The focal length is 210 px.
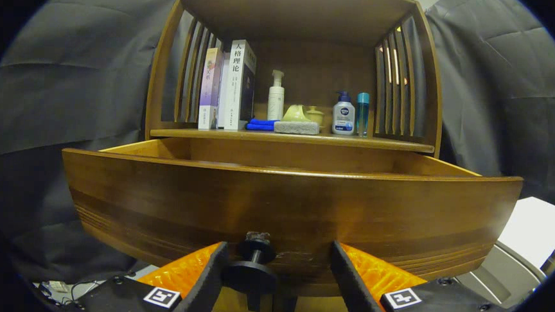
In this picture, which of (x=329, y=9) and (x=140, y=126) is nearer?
(x=329, y=9)

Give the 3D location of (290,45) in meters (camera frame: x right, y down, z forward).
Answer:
(0.039, -0.444, 0.639)

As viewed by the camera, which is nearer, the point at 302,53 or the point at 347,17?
the point at 347,17

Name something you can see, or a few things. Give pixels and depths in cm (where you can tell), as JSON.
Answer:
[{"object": "sponge", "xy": [296, 127], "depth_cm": 33.8}, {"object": "cabinet", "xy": [297, 20], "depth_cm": 48.8}, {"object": "dark knob", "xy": [252, 268], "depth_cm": 10.6}, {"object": "pump bottle", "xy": [275, 95], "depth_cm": 56.1}, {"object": "worktop", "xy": [383, 143], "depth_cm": 31.5}, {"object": "blue cloth", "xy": [261, 127]}]

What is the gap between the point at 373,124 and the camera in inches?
24.91

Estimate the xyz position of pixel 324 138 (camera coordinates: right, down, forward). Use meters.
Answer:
(0.072, -0.032, 0.321)

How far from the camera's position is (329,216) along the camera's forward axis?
0.440 feet

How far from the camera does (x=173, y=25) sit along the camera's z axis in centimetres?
33.8

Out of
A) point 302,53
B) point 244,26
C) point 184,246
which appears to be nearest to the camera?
point 184,246

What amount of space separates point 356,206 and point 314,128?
0.783 feet

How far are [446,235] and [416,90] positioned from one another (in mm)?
388

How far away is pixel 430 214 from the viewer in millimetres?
127

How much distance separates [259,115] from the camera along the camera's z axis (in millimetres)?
674

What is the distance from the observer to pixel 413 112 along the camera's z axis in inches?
14.83

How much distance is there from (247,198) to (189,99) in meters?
0.455

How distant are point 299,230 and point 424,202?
0.097m

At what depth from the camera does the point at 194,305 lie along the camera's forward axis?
6.3 cm

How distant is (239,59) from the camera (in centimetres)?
46.7
